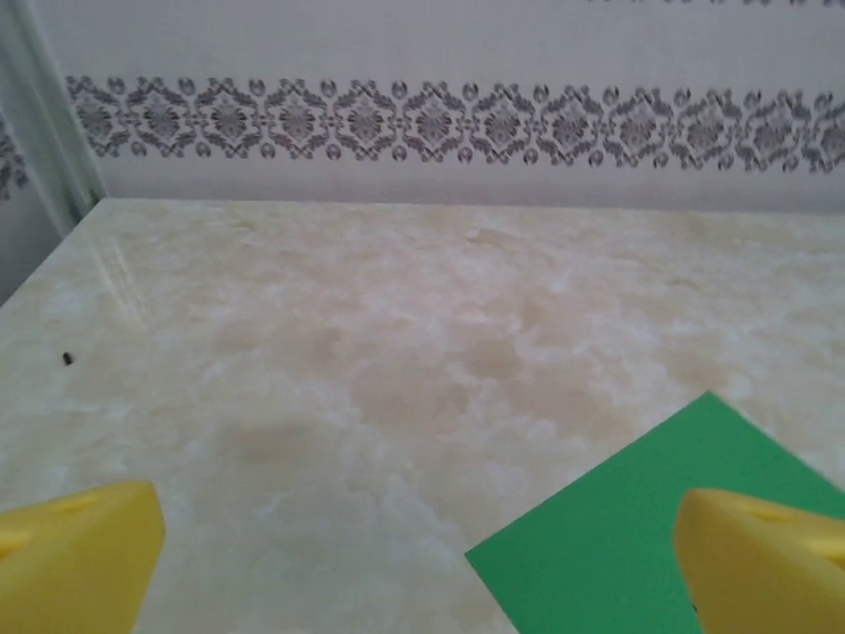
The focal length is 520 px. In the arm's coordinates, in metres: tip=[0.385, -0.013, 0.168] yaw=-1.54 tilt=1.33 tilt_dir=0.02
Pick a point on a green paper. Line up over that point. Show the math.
Green paper: pixel (585, 564)
Going straight down, the gripper lands: below the image
Gap right in the image ≈ 0.089 m
Gap up in the image ≈ 0.064 m
Image right, in the arm's axes = (cos(yaw), sin(yaw)) = (cos(-1.54), sin(-1.54)) = (0.031, -1.000)
Image up, in the arm's axes = (-sin(yaw), cos(yaw)) = (1.000, 0.031)
Move = gap right · image right + gap up · image up = 0.089 · (0.031, -1.000) + 0.064 · (1.000, 0.031) = (0.067, -0.087) m
Target = tip + move = (0.385, -0.013) + (0.067, -0.087) = (0.452, -0.100) m
Distance to move = √(0.067² + (-0.087)²) = 0.110 m
Lined up already (within 0.02 m)? 0.110 ≥ 0.02, so no
